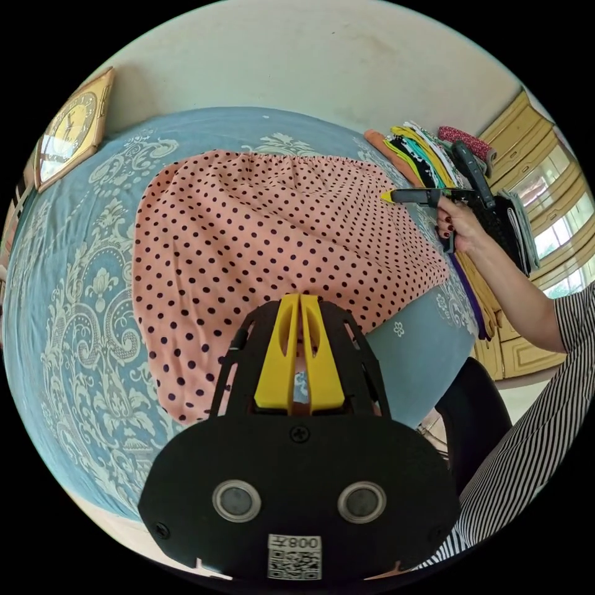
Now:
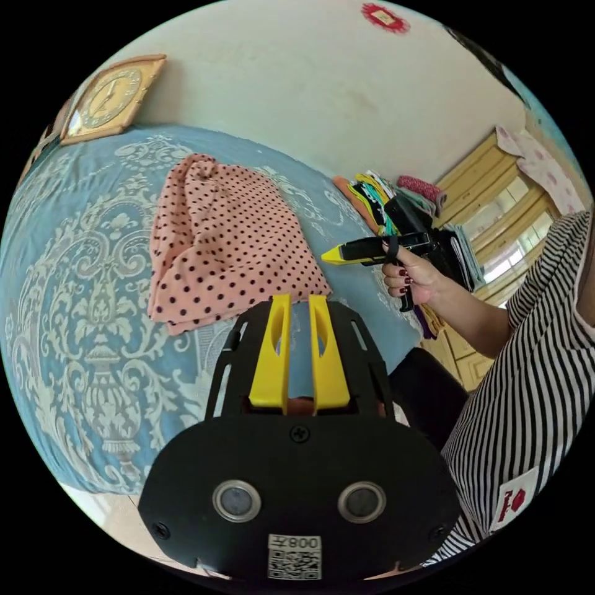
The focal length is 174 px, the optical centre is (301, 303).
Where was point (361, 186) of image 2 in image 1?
[401, 142]
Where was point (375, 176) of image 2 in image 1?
[416, 129]
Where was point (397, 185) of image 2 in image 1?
[439, 137]
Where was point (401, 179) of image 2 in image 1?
[442, 131]
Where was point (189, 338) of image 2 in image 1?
hidden
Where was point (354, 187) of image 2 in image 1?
[393, 143]
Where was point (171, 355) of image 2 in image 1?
hidden
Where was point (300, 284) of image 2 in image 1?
hidden
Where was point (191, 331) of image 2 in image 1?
hidden
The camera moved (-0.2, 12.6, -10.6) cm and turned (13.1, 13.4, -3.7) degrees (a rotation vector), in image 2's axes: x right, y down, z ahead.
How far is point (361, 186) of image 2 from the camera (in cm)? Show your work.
Match in image 1: (401, 142)
Lens distortion: too large to triangulate
Estimated depth ≈ 93.2 cm
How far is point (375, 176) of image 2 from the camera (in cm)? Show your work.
Match in image 1: (416, 129)
Lens distortion: too large to triangulate
Estimated depth ≈ 86.0 cm
